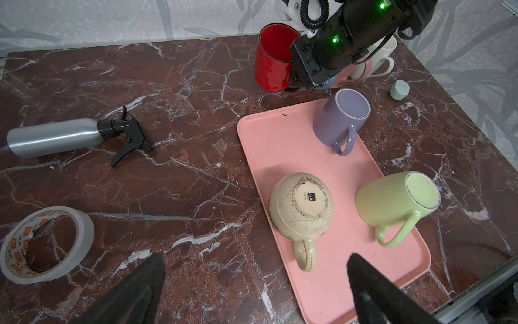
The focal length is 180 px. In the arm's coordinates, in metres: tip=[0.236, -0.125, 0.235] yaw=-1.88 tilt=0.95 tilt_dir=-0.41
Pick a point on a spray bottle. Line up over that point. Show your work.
Spray bottle: pixel (56, 140)
Where the gripper would land: (236, 264)
Offset right in the image: about -0.302 m
Offset up in the image: about 0.171 m
Image right, in the arm's axes = (cos(yaw), sin(yaw)) = (cos(-1.88), sin(-1.88)) = (-0.304, -0.953)
Image up, in the arm's axes = (-sin(yaw), cos(yaw)) = (0.953, -0.304)
Move = offset right * image right + offset up * image up = -0.302 * (-0.304, -0.953) + 0.171 * (0.953, -0.304) = (0.255, 0.236) m
Goal = tip + move = (0.236, -0.125) + (0.255, 0.236) = (0.491, 0.111) m
Length of the move = sqrt(0.255^2 + 0.236^2) = 0.347 m
Already lined up (within 0.02 m)? 0.347 >= 0.02, so no
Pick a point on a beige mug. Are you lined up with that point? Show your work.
Beige mug: pixel (301, 207)
Where the gripper would land: (236, 264)
Offset right in the image: about 0.082 m
Offset up in the image: about 0.065 m
Image right, in the arm's axes = (cos(yaw), sin(yaw)) = (cos(-1.88), sin(-1.88)) = (-0.304, -0.953)
Image up, in the arm's axes = (-sin(yaw), cos(yaw)) = (0.953, -0.304)
Move = offset right * image right + offset up * image up = 0.082 * (-0.304, -0.953) + 0.065 * (0.953, -0.304) = (0.037, -0.098) m
Goal = tip + move = (0.236, -0.125) + (0.037, -0.098) = (0.273, -0.223) m
Length of the move = sqrt(0.037^2 + (-0.098)^2) = 0.105 m
Lined up (within 0.02 m)? 0.105 >= 0.02, so no
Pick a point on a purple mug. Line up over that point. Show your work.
Purple mug: pixel (340, 120)
Where the gripper would land: (236, 264)
Offset right in the image: about 0.188 m
Offset up in the image: about 0.228 m
Image right, in the arm's axes = (cos(yaw), sin(yaw)) = (cos(-1.88), sin(-1.88)) = (-0.304, -0.953)
Image up, in the arm's axes = (-sin(yaw), cos(yaw)) = (0.953, -0.304)
Move = offset right * image right + offset up * image up = 0.188 * (-0.304, -0.953) + 0.228 * (0.953, -0.304) = (0.160, -0.248) m
Goal = tip + move = (0.236, -0.125) + (0.160, -0.248) = (0.396, -0.373) m
Length of the move = sqrt(0.160^2 + (-0.248)^2) = 0.295 m
Already lined up (within 0.02 m)? 0.295 >= 0.02, so no
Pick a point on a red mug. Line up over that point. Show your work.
Red mug: pixel (273, 64)
Where the gripper would land: (236, 264)
Offset right in the image: about 0.048 m
Offset up in the image: about 0.302 m
Image right, in the arm's axes = (cos(yaw), sin(yaw)) = (cos(-1.88), sin(-1.88)) = (-0.304, -0.953)
Image up, in the arm's axes = (-sin(yaw), cos(yaw)) = (0.953, -0.304)
Move = offset right * image right + offset up * image up = 0.048 * (-0.304, -0.953) + 0.302 * (0.953, -0.304) = (0.273, -0.138) m
Goal = tip + move = (0.236, -0.125) + (0.273, -0.138) = (0.509, -0.263) m
Length of the move = sqrt(0.273^2 + (-0.138)^2) = 0.306 m
Already lined up (within 0.02 m)? 0.306 >= 0.02, so no
